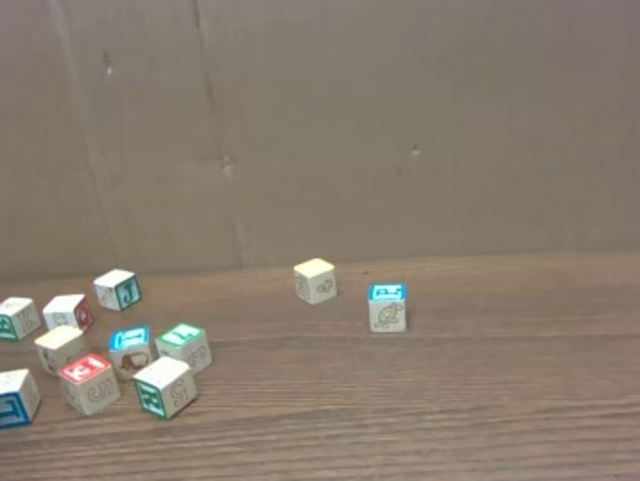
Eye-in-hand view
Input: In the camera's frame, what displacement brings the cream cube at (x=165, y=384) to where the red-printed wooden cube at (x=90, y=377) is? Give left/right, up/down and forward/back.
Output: Left by 2.4 in; up by 0.1 in; forward by 0.7 in
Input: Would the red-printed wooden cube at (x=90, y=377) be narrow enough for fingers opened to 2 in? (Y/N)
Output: Y
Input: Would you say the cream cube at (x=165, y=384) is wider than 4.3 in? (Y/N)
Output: N
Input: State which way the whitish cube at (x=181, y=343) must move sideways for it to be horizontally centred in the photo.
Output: Right
